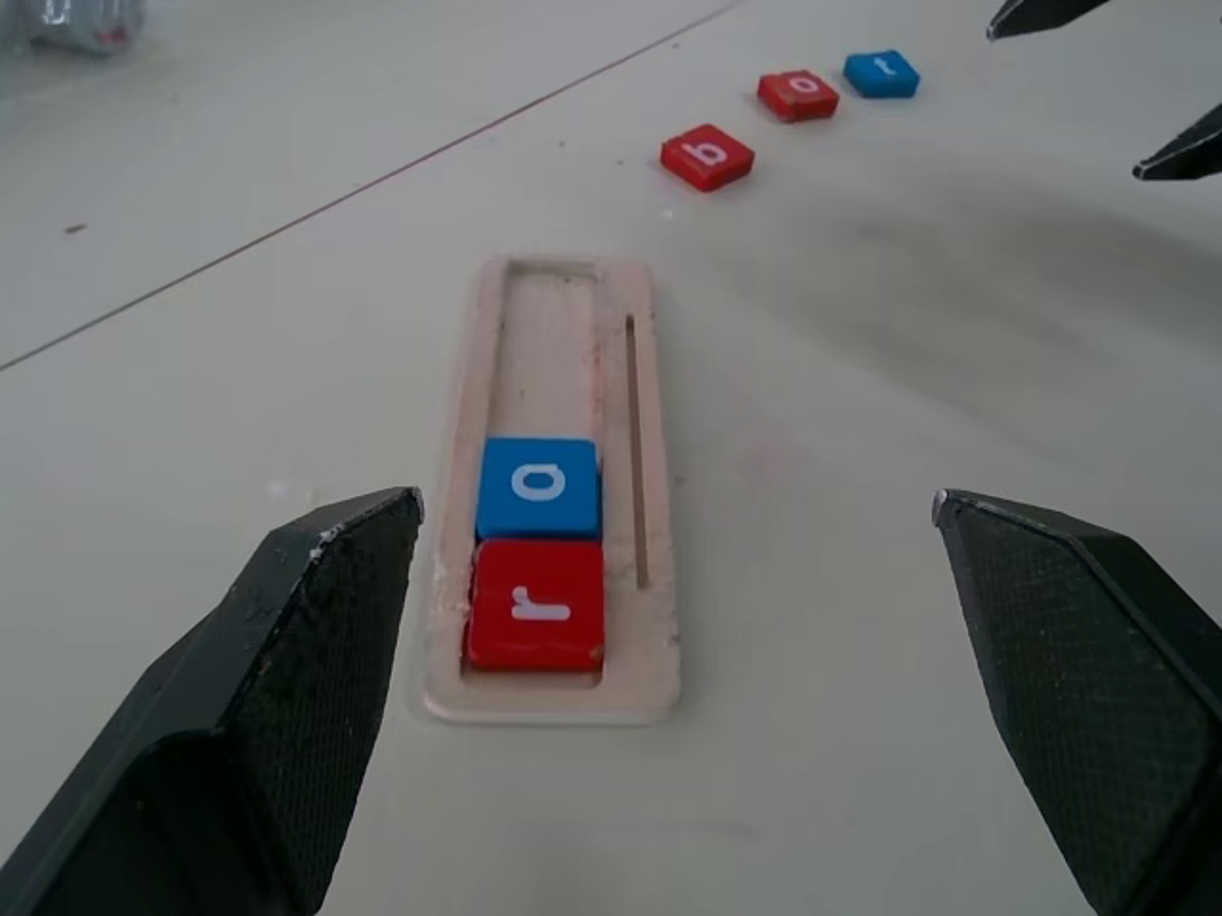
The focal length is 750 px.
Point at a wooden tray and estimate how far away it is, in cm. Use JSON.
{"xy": [562, 342], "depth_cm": 23.9}
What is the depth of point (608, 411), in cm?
22.2
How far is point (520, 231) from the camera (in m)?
0.275
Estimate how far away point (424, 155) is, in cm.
30.3
